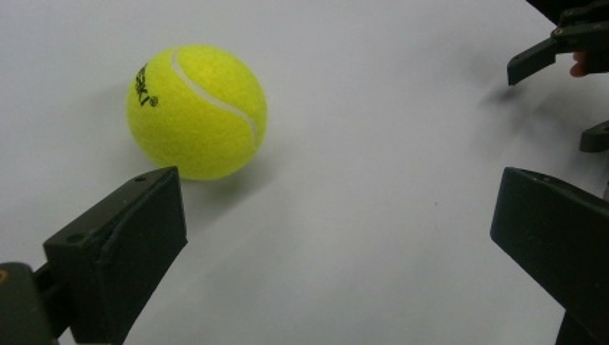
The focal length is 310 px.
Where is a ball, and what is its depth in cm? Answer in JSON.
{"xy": [197, 111], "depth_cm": 12.7}
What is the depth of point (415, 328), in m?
0.178
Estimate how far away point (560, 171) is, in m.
0.275
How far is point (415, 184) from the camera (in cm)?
22.2
